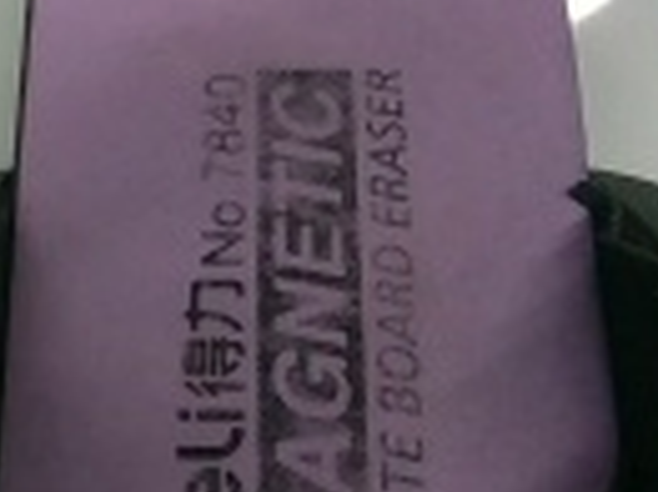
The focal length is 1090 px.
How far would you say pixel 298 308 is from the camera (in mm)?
84

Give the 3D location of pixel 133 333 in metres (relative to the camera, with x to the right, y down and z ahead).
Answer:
(-0.015, 0.007, 0.083)

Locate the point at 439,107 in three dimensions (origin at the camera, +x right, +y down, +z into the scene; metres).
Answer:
(0.009, -0.011, 0.092)

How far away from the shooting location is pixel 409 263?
8.7cm

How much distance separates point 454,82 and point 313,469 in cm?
3.4

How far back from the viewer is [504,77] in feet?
0.31

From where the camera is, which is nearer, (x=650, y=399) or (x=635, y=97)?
(x=650, y=399)

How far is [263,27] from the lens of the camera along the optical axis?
93 mm

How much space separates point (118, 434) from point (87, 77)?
30mm

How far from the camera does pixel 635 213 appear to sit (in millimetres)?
87

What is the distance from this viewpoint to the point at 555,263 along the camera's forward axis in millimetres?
88

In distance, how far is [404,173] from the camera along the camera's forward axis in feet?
0.29

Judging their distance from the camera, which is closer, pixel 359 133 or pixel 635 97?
pixel 359 133

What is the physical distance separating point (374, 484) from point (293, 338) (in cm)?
1.2

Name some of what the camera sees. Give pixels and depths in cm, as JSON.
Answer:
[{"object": "purple eraser", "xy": [308, 273], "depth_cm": 8.5}]

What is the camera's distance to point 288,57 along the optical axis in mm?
92

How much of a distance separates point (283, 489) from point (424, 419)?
0.01m
